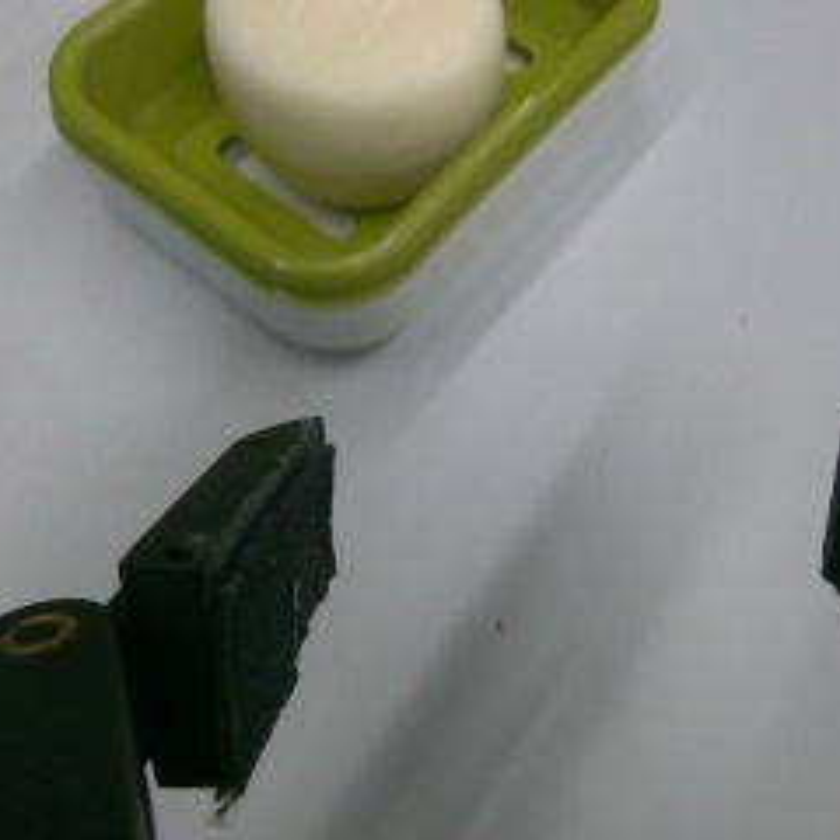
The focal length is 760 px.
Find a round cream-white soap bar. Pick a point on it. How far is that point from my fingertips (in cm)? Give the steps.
Where the fingertips would meet: at (579, 471), depth ≈ 11.4 cm
Round cream-white soap bar: at (358, 78), depth ≈ 15.2 cm
Forward = object depth − fingertip depth = 15.2 − 11.4 = 3.8 cm
Right of the fingertips ≈ -4.1 cm
Down from the fingertips ≈ -7.6 cm
Total distance = √(forward² + right² + down²) = √(3.8² + (-4.1)² + (-7.6)²) = 9.4 cm
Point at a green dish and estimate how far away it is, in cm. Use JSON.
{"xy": [134, 103], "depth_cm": 17.6}
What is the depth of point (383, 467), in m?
0.17
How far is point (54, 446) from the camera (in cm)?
16.7
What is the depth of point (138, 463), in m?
0.17
